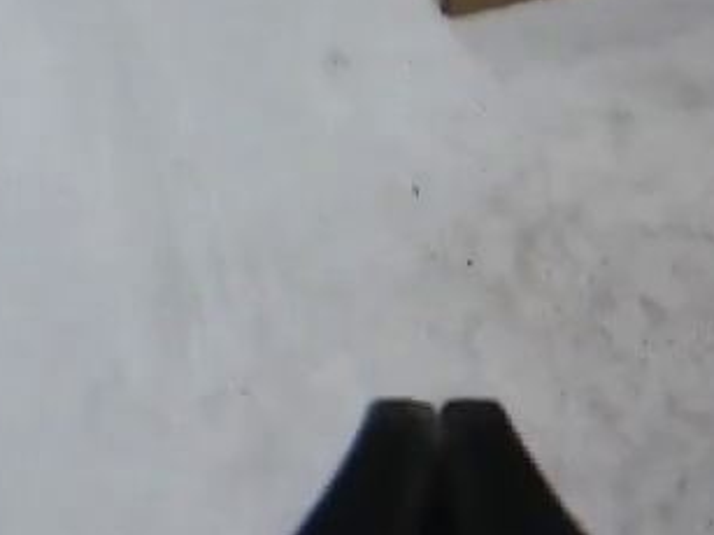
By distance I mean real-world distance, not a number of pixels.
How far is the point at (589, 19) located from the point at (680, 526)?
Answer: 0.181m
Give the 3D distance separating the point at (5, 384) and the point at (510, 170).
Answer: 0.168m
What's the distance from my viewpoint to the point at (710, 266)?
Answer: 0.368m
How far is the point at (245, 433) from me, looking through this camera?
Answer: 0.332m
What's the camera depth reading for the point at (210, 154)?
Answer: 0.370m
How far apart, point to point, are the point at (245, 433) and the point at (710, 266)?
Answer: 0.157m
